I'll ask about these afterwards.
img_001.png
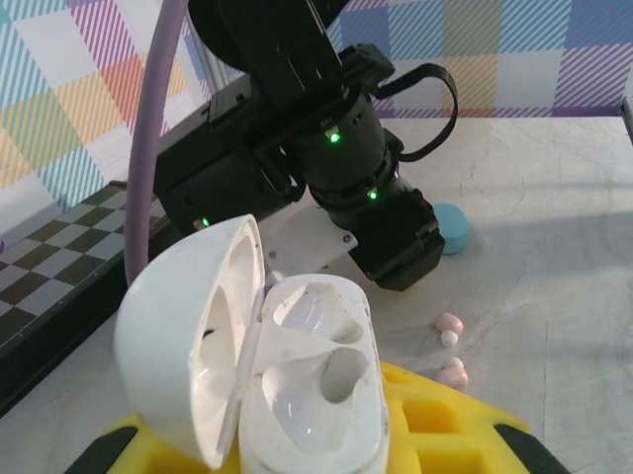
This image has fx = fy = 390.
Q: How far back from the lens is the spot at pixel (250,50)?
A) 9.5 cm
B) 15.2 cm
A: B) 15.2 cm
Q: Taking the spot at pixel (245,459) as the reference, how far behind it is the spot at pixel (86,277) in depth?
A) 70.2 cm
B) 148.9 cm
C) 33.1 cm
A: C) 33.1 cm
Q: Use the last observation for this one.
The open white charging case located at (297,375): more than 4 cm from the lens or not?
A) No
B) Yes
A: B) Yes
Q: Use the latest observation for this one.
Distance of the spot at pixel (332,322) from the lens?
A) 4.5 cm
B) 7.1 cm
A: B) 7.1 cm
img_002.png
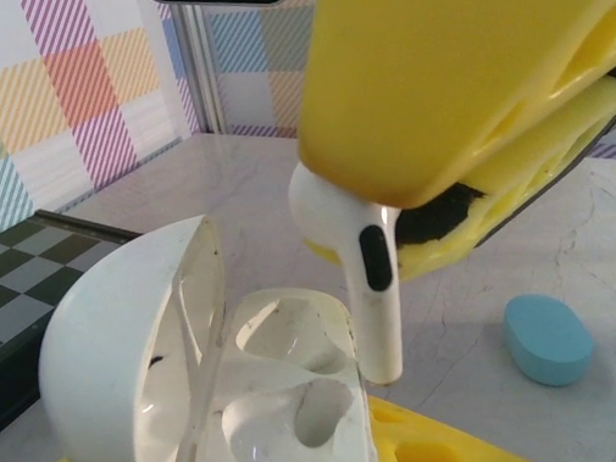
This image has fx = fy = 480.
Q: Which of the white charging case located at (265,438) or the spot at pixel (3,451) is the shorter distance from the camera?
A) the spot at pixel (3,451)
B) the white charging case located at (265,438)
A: B) the white charging case located at (265,438)
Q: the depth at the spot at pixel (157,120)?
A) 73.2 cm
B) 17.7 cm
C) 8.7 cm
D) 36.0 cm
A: A) 73.2 cm
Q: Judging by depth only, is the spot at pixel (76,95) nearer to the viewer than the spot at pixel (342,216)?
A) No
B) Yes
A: A) No
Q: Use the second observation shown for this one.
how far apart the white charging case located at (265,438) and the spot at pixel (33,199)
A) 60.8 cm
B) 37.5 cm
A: A) 60.8 cm
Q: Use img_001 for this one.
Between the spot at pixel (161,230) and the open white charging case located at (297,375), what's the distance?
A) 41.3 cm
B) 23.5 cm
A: A) 41.3 cm
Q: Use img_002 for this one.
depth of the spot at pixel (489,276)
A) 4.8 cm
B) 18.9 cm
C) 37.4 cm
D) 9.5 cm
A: C) 37.4 cm
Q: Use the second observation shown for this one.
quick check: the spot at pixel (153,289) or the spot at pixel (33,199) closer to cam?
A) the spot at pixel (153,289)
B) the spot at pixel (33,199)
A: A) the spot at pixel (153,289)
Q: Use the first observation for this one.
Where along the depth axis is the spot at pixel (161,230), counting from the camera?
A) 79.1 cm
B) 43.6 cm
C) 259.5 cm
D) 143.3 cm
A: B) 43.6 cm
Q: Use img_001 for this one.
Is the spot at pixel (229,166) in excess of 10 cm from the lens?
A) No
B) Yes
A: B) Yes
